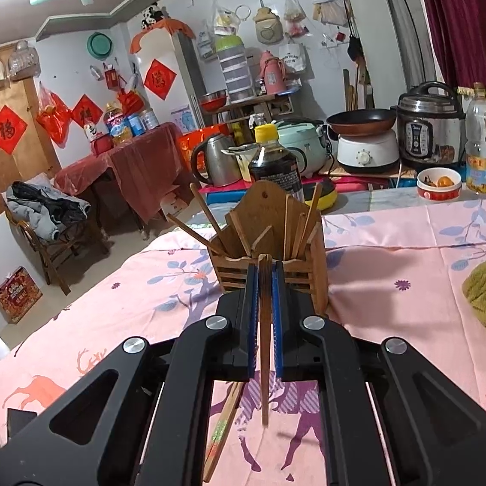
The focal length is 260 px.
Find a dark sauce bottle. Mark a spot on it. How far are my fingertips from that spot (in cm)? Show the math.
Where the fingertips would meet: pixel (268, 276), depth ≈ 12.9 cm
Dark sauce bottle: pixel (273, 162), depth ≈ 37.1 cm
Ahead = object depth − fingertip depth = 37.1 − 12.9 = 24.2 cm
Right of the fingertips ≈ 1.0 cm
Down from the fingertips ≈ -9.5 cm
Total distance = √(ahead² + right² + down²) = √(24.2² + 1.0² + (-9.5)²) = 26.0 cm
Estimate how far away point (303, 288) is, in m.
0.314
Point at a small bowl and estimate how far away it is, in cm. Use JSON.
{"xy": [433, 194], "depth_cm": 52.2}
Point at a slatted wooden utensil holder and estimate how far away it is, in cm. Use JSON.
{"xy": [273, 224], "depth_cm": 36.5}
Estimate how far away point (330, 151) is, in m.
0.980
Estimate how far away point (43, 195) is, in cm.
144.2
